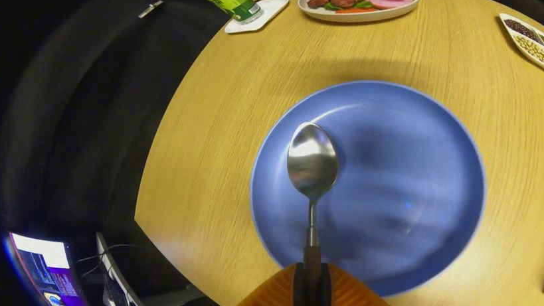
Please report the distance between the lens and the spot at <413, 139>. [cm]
15.8 centimeters.
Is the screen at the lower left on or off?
The screen is on and lit up.
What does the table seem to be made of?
It looks like it's made of light wood or a wood-look laminate.
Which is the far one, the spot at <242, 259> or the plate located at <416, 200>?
The spot at <242, 259>.
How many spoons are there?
Just one.
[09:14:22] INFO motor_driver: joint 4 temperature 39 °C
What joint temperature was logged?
39 °C
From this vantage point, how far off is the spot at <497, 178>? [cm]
10.8 centimeters.
